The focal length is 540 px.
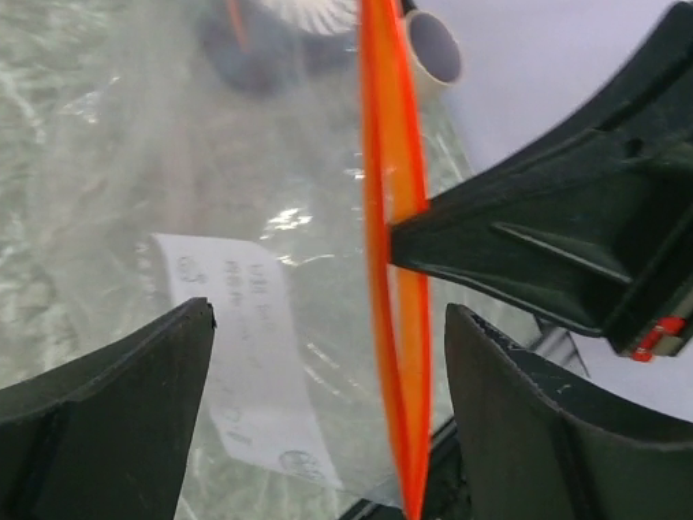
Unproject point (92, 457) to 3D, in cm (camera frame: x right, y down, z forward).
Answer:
(-3.9, 3.0, 8.1)

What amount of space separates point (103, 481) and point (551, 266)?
147 millimetres

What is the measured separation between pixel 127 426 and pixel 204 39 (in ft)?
1.627

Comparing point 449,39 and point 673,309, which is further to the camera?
point 449,39

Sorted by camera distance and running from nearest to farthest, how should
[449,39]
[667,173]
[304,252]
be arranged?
[667,173], [304,252], [449,39]

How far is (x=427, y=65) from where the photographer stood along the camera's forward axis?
564mm

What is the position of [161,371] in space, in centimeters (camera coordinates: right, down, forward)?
(-3.7, 2.3, 10.9)

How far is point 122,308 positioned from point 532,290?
1.072 ft

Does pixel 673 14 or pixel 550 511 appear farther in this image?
pixel 673 14

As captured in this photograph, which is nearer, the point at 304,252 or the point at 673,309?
the point at 673,309

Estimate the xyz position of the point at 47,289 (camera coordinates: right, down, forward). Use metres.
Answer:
(-0.213, 0.021, 0.380)

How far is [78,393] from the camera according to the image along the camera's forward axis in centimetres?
8.2

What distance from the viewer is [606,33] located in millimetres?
610

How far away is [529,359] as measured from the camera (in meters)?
0.101

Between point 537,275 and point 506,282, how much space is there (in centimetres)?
1.1

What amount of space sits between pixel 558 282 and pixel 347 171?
1.398 ft

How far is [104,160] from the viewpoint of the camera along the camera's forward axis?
42.7 centimetres

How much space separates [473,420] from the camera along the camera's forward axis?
114 mm

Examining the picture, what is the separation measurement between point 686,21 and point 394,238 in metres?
0.108

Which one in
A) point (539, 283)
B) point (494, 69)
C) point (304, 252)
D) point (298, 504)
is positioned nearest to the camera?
point (539, 283)

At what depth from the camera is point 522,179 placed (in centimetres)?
16.6

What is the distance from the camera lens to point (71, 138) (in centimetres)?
41.5

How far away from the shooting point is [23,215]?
382 millimetres
